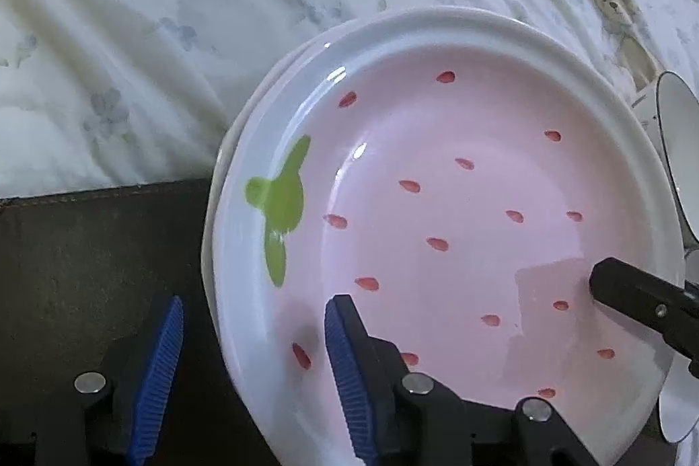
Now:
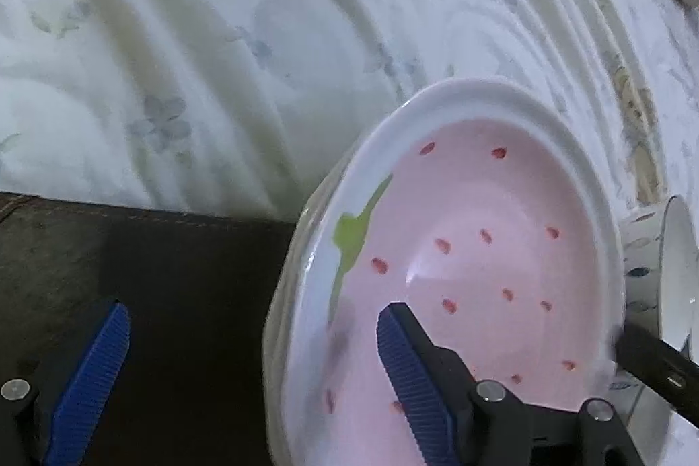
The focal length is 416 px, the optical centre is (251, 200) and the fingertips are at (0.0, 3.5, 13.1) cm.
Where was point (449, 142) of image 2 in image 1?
[375, 84]
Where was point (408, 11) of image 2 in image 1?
out of view
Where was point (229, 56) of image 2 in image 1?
[153, 44]
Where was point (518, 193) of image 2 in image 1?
[491, 109]
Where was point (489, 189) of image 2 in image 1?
[450, 114]
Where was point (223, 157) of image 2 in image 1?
[163, 130]
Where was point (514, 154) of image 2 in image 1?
[468, 73]
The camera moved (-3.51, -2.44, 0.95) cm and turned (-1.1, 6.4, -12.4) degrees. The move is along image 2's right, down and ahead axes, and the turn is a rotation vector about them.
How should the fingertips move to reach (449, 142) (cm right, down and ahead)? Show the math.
In image 1: (375, 84)
Lens distortion: too large to triangulate
Estimated depth: about 13.7 cm
Right of the camera: about 7.2 cm
Down from the camera: about -2.1 cm
From the fingertips = (right, down, depth) - fingertips = (7.2, -2.1, 13.7) - (0.0, 3.5, 13.1) = (7.2, -5.6, 0.6) cm
Between the fingers? no
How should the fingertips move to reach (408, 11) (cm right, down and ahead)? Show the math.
In image 1: out of view, so can't triangulate
Estimated depth: about 18.6 cm
Right of the camera: about 8.0 cm
Down from the camera: about -9.6 cm
From the fingertips = (right, down, depth) - fingertips = (8.0, -9.6, 18.6) - (0.0, 3.5, 13.1) = (8.0, -13.1, 5.5) cm
Between the fingers? no
